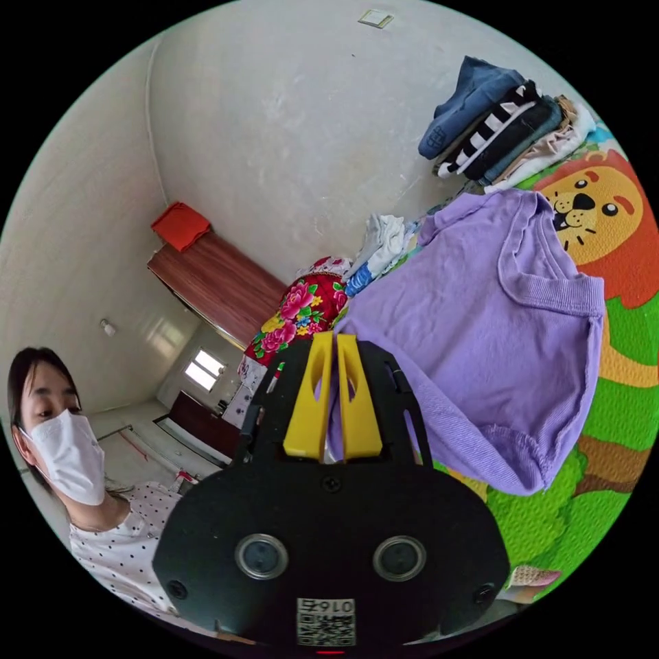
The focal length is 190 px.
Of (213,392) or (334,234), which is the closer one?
(334,234)

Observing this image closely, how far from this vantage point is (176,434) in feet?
11.11

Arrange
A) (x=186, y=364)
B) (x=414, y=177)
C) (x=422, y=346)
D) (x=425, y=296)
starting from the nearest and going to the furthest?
(x=422, y=346) < (x=425, y=296) < (x=414, y=177) < (x=186, y=364)

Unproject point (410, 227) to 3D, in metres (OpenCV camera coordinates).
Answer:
(0.408, -0.557, 0.869)

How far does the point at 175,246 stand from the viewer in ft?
4.94

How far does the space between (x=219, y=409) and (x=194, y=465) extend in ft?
5.18

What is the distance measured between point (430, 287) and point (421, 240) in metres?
0.24

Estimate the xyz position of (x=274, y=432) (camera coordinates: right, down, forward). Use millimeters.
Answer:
(-21, 35, 63)

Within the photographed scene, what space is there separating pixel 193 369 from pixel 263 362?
468.5cm

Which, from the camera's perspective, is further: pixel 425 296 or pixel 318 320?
pixel 318 320

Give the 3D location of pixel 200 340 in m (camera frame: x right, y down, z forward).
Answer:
(-3.554, 0.161, 4.518)

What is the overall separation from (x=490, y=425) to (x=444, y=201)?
100.0 centimetres

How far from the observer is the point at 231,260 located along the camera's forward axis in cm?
179.1

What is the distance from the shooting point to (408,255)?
0.71 metres

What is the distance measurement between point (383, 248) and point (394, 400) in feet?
2.66

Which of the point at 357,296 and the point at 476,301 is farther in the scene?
the point at 357,296

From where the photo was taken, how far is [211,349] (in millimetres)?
4649

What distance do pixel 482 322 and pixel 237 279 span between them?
2025 millimetres

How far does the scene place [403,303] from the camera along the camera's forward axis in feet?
1.53

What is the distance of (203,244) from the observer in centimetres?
169.7

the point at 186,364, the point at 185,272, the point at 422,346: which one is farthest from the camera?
the point at 186,364

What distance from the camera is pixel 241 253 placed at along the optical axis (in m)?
1.85

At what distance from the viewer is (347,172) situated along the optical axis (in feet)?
2.64
